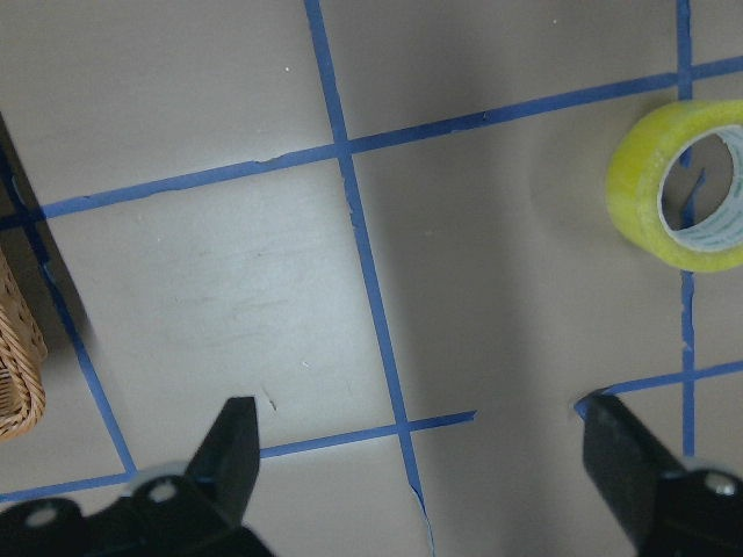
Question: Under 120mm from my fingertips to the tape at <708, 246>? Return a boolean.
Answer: False

